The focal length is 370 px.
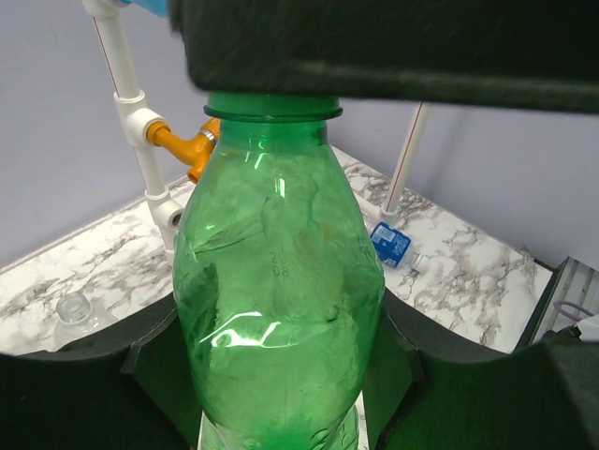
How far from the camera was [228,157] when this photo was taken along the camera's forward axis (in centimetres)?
8.2

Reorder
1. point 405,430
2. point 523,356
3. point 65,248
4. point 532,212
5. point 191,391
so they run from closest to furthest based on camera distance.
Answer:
point 523,356 < point 405,430 < point 191,391 < point 65,248 < point 532,212

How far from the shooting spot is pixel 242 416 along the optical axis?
0.304 feet

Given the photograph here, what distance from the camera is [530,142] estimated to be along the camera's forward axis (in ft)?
2.25

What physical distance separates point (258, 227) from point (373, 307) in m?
0.04

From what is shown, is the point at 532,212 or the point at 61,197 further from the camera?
the point at 532,212

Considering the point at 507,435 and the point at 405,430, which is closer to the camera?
the point at 507,435

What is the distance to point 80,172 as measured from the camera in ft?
2.12

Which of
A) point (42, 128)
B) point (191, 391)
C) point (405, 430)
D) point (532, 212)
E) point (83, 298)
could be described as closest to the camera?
point (405, 430)

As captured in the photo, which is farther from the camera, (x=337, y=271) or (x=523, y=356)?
(x=337, y=271)

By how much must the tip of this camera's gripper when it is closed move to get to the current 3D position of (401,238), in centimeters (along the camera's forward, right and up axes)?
(52.0, 18.6, 0.2)

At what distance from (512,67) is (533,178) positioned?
30.98 inches

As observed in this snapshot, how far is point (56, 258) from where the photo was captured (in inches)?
25.34

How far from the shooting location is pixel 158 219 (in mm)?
538

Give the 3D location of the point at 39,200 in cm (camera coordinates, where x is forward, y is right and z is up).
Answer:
(61.5, -44.6, 5.0)

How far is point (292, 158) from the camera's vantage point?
0.08 m

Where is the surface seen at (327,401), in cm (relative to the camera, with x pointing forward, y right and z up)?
(9.2, 0.6, -4.3)

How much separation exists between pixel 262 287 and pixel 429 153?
833 millimetres

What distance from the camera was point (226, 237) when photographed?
82 millimetres

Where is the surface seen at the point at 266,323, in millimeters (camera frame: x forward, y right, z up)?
(83, -8, -21)

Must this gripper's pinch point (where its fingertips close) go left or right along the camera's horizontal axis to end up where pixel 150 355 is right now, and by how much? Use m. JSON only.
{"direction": "left", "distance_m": 0.026}

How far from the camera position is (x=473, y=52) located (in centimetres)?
5.2

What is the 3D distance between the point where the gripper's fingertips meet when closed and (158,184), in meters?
0.42

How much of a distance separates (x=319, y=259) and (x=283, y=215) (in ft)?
0.04

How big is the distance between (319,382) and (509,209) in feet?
2.69

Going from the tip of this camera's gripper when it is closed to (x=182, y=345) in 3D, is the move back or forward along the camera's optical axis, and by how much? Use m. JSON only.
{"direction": "back", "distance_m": 0.050}

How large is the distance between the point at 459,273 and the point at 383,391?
2.212 feet
